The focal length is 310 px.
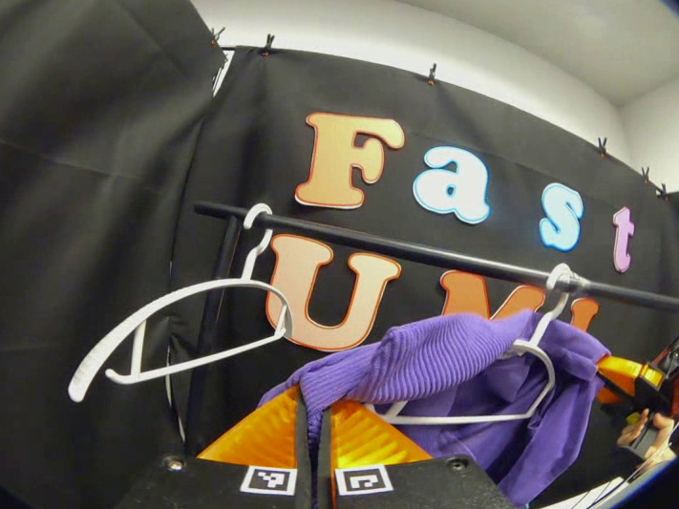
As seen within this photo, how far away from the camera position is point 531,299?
2.411 feet

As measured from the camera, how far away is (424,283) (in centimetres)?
73.7

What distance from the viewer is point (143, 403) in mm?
609

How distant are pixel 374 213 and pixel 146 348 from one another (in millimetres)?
707

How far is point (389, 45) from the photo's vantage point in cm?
87.0

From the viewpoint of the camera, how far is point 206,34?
643mm

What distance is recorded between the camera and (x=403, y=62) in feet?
2.723

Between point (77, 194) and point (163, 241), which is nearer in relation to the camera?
point (77, 194)

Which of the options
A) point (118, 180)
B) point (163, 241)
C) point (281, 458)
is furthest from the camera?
point (163, 241)

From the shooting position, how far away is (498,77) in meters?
0.874

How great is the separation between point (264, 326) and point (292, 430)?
715 millimetres

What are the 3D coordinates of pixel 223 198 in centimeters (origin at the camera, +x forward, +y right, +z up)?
(77.2, -31.2, 17.2)

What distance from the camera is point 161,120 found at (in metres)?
0.609

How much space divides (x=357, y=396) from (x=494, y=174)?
857mm

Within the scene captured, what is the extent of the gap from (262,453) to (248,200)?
77.4 centimetres

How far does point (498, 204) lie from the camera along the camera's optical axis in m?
0.771

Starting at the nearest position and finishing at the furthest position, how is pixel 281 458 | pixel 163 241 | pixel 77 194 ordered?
pixel 281 458, pixel 77 194, pixel 163 241

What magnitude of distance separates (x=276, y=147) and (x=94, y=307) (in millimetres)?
649

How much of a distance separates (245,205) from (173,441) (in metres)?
0.885

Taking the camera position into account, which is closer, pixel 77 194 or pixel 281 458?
pixel 281 458

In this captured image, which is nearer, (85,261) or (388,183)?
(85,261)

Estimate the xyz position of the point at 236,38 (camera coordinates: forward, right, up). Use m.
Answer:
(0.809, -0.364, 0.902)

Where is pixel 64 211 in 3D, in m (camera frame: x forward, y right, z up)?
(0.388, -0.506, 0.084)
